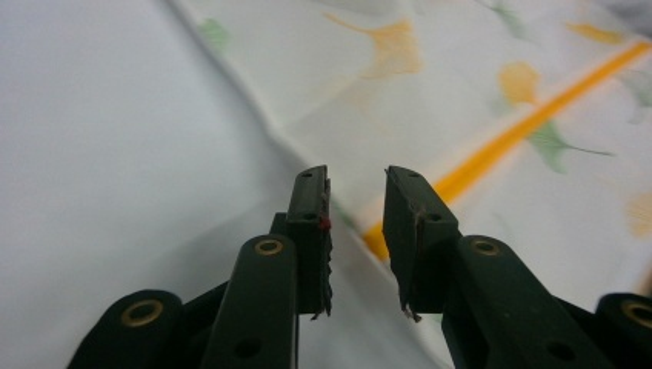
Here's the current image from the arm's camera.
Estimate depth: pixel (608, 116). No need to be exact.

26cm

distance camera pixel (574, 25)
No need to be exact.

31cm

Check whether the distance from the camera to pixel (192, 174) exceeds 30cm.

Nope

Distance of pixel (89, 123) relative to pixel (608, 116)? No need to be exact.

34cm

